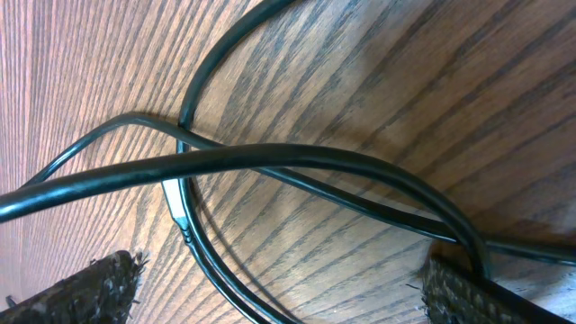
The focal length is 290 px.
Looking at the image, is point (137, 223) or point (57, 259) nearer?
point (137, 223)

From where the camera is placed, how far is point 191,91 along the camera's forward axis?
0.362ft

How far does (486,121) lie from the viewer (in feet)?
0.24

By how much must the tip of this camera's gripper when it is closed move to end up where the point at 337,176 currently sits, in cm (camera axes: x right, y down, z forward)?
(1.8, -2.9, 0.4)

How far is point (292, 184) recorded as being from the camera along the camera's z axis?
0.10 meters

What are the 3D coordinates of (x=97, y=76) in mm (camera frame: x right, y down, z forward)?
(-89, -40, 137)

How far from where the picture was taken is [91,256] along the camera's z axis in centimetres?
23.7

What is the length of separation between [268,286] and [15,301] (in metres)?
0.57

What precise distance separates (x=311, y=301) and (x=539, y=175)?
0.10m

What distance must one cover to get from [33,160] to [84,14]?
0.475 ft

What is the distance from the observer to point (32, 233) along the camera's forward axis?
28.4 centimetres

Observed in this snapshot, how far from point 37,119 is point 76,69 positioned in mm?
69

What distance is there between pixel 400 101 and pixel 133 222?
16.8cm

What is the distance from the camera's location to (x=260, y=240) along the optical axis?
0.427ft

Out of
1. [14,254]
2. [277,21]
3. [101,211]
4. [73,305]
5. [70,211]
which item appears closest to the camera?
[73,305]

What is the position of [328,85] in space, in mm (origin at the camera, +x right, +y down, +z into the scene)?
(13, -23, 87)

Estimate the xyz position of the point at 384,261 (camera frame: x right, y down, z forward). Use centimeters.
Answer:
(3.6, 3.6, 10.4)

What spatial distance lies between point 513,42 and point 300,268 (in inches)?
4.14

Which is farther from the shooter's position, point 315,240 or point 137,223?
point 137,223

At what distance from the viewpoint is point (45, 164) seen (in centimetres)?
20.4

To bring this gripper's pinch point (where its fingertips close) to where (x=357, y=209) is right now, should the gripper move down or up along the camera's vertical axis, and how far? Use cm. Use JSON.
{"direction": "up", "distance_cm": 1.9}

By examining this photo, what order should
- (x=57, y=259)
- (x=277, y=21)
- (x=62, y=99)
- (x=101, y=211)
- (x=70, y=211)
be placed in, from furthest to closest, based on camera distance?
1. (x=57, y=259)
2. (x=70, y=211)
3. (x=101, y=211)
4. (x=62, y=99)
5. (x=277, y=21)

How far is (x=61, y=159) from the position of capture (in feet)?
0.57

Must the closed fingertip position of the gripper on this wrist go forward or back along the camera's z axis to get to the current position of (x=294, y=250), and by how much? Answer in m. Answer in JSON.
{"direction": "forward", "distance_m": 0.028}

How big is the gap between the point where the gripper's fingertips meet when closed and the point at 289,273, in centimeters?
3.9

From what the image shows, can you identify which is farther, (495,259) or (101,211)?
(101,211)

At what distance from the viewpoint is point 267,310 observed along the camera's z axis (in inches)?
5.70
